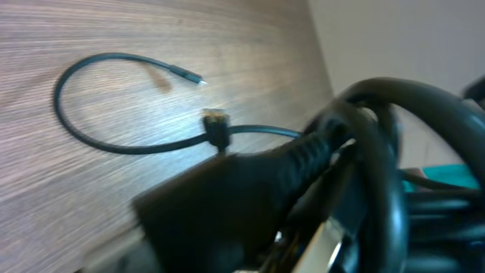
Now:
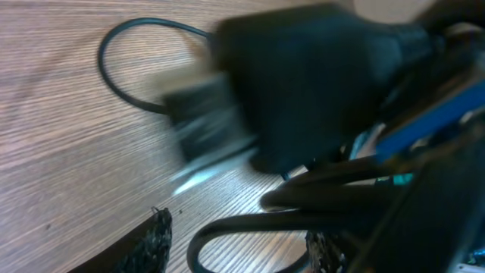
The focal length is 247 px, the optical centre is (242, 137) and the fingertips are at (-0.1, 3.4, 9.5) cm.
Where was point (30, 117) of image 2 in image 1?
out of view
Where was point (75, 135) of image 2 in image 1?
[33, 177]
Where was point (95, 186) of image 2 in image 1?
[56, 229]
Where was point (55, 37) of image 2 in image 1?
[9, 79]
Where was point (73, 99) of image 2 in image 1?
[30, 141]
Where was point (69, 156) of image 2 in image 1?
[26, 200]
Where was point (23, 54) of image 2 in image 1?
out of view
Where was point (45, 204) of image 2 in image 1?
[0, 254]
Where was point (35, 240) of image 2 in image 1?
out of view
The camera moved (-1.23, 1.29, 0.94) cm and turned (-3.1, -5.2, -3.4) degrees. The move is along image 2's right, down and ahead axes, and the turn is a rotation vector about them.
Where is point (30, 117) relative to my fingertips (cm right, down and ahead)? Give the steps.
Same point in image 1: out of view, so can't triangulate
Estimated depth ≈ 17.3 cm
Right of the camera ≈ -15.1 cm
Down from the camera ≈ -1.4 cm
From the fingertips = (right, down, depth) - fingertips = (-15.1, -1.4, 17.3) - (-0.1, 3.4, 9.5) = (-15.0, -4.8, 7.8) cm
Would the fingertips close on that exact spot? no
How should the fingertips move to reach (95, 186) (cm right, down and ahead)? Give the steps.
Same point in image 1: (56, 229)
Lens distortion: small
Without the rotation = (56, 229) rotated by (3.1, 5.2, 3.4) degrees = (87, 199)
Shift in y = 199 - 186 = 13 px
Pixels from centre = 199 - 137 = 62 px
Depth = (focal length * move down - pixels from centre * move ahead) / shift = (247 * 1.29 - 62 * 0.94) / 13 = (318.63 - 58.28) / 13 = 260.35 / 13 = 20.0 cm
Right of the camera ≈ -12.1 cm
Down from the camera ≈ 4.1 cm
From the fingertips = (right, down, depth) - fingertips = (-12.1, 4.1, 20.0) - (-0.1, 3.4, 9.5) = (-12.0, 0.7, 10.5) cm
Would the fingertips close on that exact spot? no
